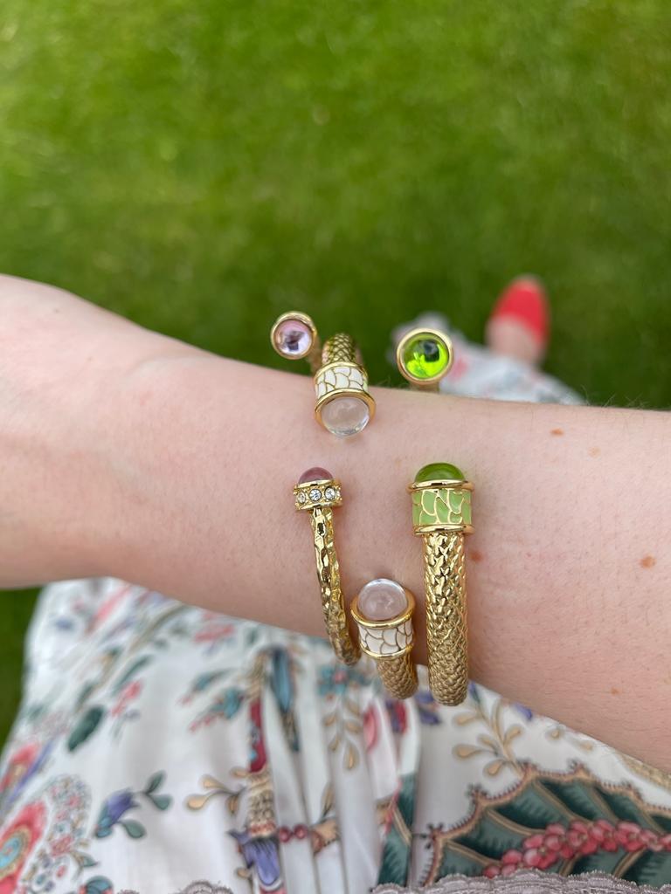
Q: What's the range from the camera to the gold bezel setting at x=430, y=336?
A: 202 mm.
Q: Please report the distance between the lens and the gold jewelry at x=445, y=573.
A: 181 mm.
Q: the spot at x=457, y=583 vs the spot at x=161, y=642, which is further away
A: The spot at x=161, y=642.
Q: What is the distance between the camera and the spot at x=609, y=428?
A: 186 mm.
